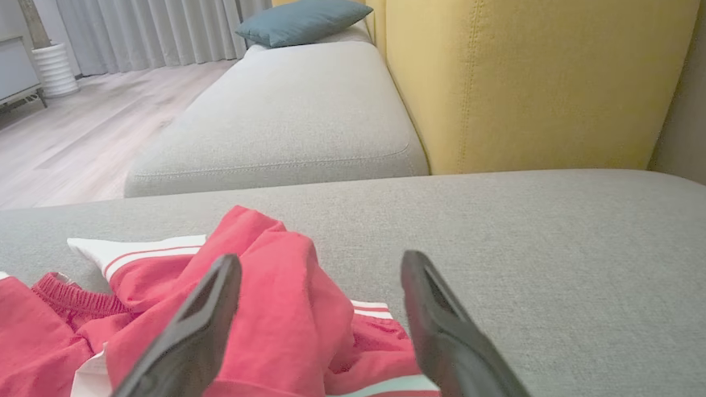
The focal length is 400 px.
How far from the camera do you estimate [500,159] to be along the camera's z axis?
614 millimetres

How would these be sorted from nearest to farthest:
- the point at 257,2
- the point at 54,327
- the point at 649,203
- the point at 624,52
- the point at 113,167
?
the point at 54,327
the point at 649,203
the point at 624,52
the point at 113,167
the point at 257,2

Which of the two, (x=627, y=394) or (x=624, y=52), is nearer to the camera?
(x=627, y=394)

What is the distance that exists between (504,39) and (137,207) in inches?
20.38

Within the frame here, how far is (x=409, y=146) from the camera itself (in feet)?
2.373

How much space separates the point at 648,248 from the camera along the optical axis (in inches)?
13.94

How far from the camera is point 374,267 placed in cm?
33.8

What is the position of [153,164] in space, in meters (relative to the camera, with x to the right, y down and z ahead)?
(-0.364, -0.063, 0.701)

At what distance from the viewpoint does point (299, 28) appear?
1647mm

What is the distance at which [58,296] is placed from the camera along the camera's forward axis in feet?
0.915

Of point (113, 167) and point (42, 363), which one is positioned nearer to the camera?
point (42, 363)

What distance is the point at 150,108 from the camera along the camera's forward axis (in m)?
2.410

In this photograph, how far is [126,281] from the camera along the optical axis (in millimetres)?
268

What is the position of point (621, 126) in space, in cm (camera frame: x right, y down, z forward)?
(37.3, -9.9, 59.3)

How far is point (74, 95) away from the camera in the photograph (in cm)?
296.8

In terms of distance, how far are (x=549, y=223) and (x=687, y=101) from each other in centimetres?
35.8

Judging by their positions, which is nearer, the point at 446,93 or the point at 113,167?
the point at 446,93

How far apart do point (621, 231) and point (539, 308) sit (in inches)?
5.72

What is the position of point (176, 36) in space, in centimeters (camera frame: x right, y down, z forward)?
(-160.8, -147.3, 358.7)

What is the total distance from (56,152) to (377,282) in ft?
7.039

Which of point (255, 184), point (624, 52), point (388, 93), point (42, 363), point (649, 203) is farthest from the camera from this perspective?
point (388, 93)

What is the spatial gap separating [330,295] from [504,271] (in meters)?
0.181

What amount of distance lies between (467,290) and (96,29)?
14.294 feet
